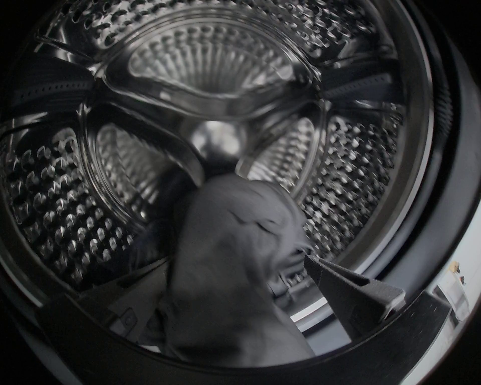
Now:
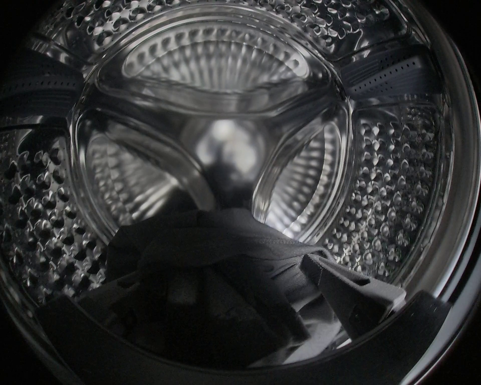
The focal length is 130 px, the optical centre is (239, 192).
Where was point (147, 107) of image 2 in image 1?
[150, 104]
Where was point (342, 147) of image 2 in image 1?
[315, 139]
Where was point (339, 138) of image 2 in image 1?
[313, 132]
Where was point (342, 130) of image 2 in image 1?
[316, 125]
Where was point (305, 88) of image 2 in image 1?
[287, 90]
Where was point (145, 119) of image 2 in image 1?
[149, 114]
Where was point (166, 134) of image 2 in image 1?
[167, 127]
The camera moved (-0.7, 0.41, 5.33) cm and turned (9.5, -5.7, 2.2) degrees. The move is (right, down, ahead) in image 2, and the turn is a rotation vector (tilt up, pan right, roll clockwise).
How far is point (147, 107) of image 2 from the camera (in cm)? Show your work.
Match in image 1: (150, 104)
Lens distortion: too large to triangulate
Depth: about 11.2 cm
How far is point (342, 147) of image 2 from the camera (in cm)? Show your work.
Match in image 1: (315, 139)
Lens distortion: too large to triangulate
Depth: about 20.8 cm
